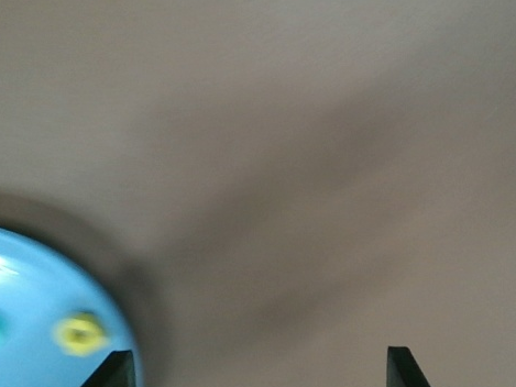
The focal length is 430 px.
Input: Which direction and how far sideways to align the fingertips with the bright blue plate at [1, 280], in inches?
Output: About 6.6 in to the left.
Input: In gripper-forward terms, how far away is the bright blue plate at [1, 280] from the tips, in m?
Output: 0.096 m from the fingertips.
